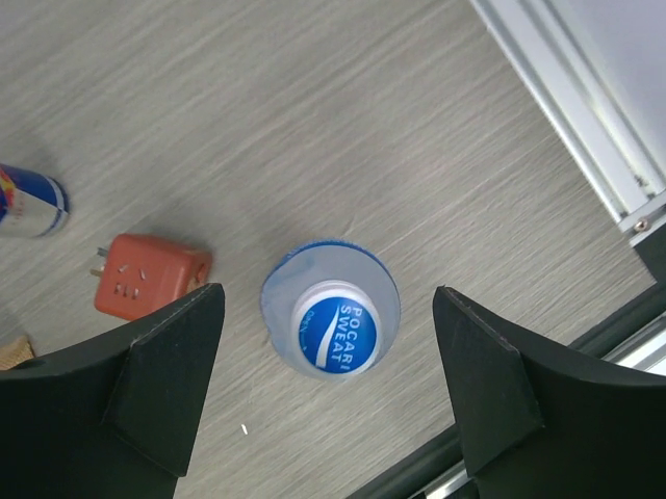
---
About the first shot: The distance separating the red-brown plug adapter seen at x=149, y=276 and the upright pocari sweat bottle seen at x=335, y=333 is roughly 177 millimeters.
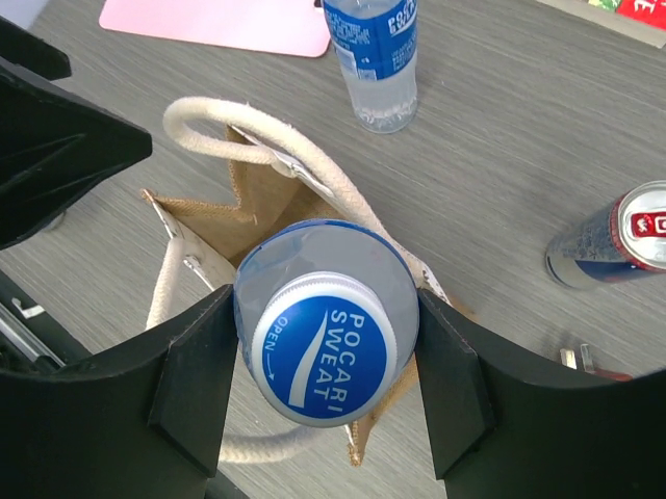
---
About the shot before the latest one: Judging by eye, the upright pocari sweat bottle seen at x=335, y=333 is 147 millimeters from the camera.
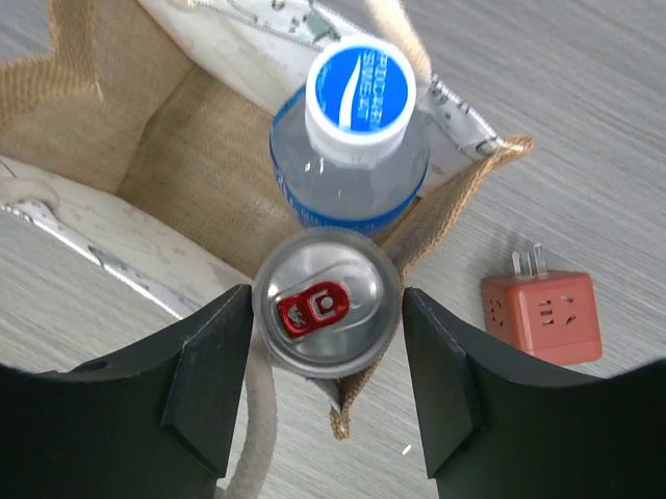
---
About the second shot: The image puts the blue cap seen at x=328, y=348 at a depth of 103 millimeters.
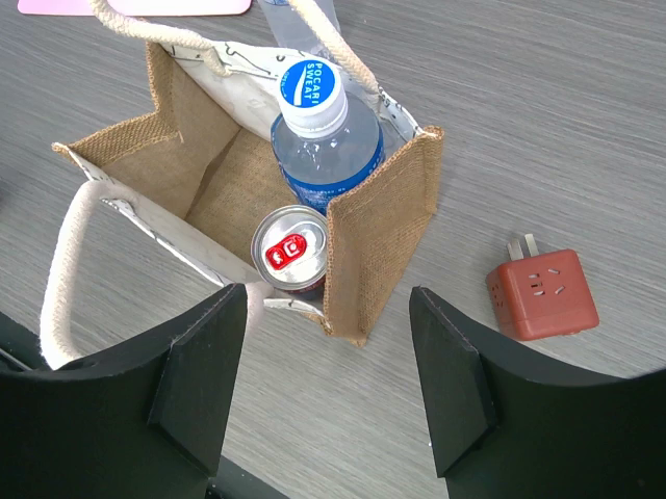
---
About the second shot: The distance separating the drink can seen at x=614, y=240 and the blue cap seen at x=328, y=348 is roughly 214 millimeters.
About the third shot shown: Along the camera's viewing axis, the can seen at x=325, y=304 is 138 millimeters out.
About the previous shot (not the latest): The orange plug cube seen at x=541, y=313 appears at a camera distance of 257 millimeters.
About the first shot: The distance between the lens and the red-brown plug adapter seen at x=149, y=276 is 272 millimeters.
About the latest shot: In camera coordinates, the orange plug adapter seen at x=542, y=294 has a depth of 281 millimeters.
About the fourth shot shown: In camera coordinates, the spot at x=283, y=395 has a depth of 351 millimeters.
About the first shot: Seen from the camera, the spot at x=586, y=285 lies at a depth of 338 millimeters.
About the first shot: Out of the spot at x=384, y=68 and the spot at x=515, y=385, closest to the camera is the spot at x=515, y=385.
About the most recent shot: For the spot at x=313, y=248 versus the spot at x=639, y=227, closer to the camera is the spot at x=313, y=248.
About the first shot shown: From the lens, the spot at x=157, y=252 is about 273 millimeters away.
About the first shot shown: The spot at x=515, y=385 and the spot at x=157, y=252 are 247 millimeters apart.
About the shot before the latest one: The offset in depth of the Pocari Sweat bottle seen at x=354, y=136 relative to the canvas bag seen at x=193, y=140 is -199 millimeters.
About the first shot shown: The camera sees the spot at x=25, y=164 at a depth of 325 millimeters.
